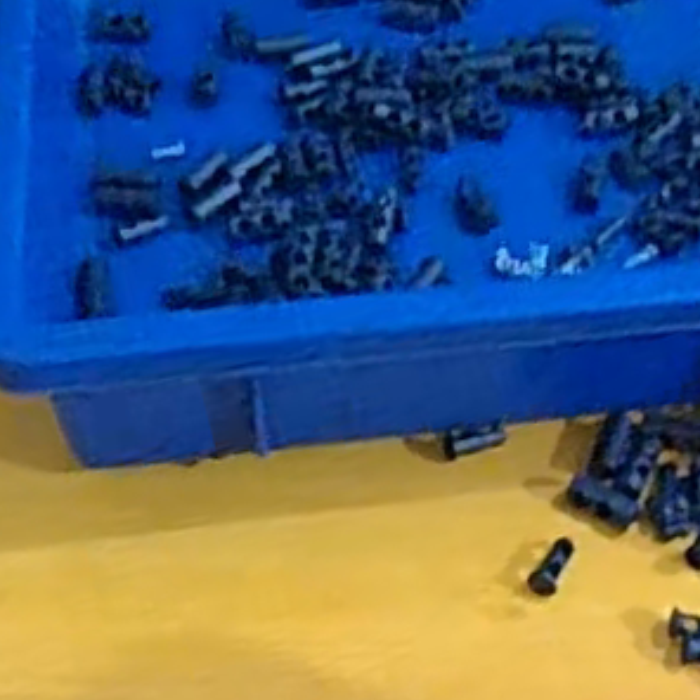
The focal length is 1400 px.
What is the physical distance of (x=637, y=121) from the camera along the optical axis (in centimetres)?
44.7

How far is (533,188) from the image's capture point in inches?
16.83

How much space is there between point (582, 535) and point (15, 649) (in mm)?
140

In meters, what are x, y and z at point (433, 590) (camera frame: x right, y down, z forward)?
(0.020, 0.058, 0.337)

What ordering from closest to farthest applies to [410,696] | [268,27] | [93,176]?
[410,696] < [93,176] < [268,27]

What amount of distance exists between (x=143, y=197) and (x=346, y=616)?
6.09 inches

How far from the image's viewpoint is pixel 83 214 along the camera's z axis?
0.419 meters

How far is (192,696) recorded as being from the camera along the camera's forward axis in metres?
0.322

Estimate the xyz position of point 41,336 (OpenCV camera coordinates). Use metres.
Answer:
(-0.071, -0.003, 0.332)

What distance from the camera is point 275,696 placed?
31.9cm

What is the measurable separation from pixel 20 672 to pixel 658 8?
12.13 inches

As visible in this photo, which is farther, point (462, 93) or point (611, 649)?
point (462, 93)

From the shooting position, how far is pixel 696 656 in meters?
0.321

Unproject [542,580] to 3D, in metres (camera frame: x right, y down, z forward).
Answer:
(0.047, 0.056, 0.337)

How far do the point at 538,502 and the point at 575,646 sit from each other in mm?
42

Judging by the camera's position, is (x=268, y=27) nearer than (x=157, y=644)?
No

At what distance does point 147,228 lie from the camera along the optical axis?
0.417 m

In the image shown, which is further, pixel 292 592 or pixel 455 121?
pixel 455 121

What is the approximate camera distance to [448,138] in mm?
442

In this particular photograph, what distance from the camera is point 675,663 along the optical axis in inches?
12.67

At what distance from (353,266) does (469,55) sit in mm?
110

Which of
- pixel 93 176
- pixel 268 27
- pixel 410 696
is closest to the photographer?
pixel 410 696

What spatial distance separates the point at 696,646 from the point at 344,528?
0.300 feet
